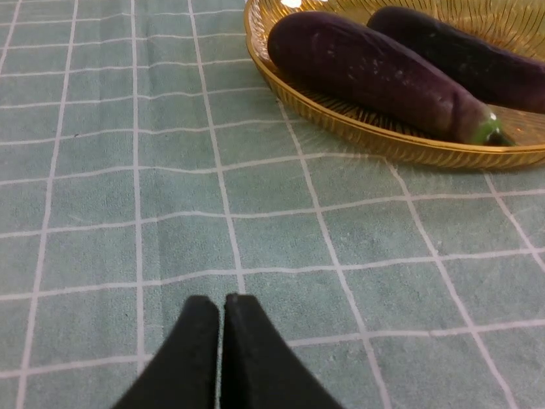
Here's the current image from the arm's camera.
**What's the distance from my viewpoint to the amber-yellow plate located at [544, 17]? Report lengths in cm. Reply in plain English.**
The distance between the lens and the amber-yellow plate located at [544, 17] is 41.7 centimeters.

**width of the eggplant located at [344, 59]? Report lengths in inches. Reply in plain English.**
The real-world width of the eggplant located at [344, 59] is close to 1.5 inches.

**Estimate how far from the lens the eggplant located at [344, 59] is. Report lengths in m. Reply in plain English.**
The depth of the eggplant located at [344, 59] is 0.349 meters.

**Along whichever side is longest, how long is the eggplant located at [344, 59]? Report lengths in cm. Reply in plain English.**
A ruler laid along the eggplant located at [344, 59] would read about 14.3 centimeters.

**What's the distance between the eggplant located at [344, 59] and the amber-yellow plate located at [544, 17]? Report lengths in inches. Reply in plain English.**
In the real scene, the eggplant located at [344, 59] and the amber-yellow plate located at [544, 17] are separated by 6.9 inches, point to point.

